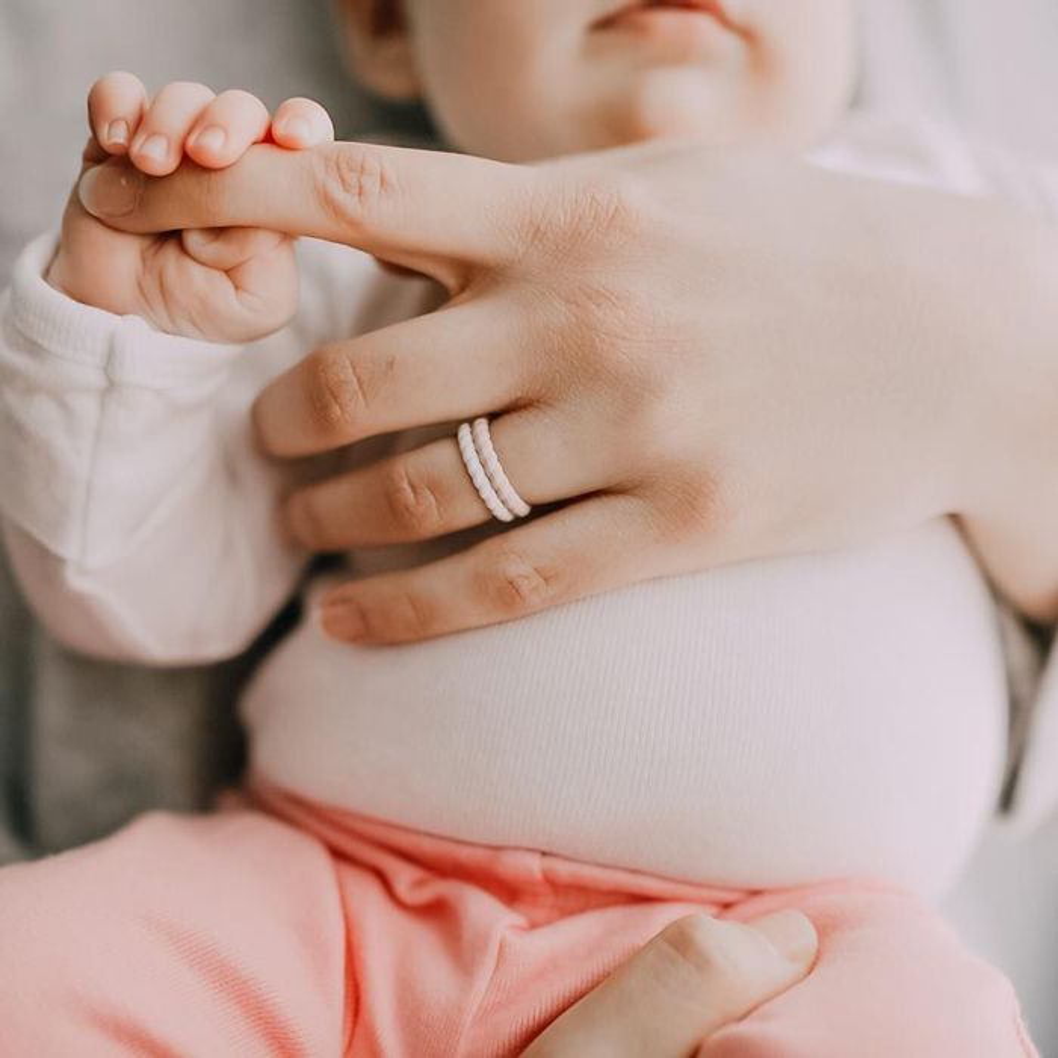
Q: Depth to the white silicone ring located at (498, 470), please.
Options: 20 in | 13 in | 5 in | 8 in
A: 13 in
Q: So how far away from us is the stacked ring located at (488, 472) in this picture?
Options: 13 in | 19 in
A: 13 in
